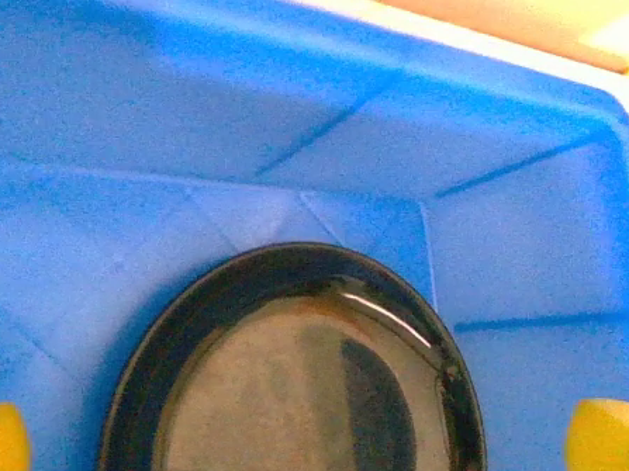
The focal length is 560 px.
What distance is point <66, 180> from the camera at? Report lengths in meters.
0.175 m
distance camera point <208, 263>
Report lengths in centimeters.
19.7 cm
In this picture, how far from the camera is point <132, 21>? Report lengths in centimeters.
10.6 cm
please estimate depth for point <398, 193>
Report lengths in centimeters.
24.2 cm
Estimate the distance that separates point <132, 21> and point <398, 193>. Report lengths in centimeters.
15.6 cm
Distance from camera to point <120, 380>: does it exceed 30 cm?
no
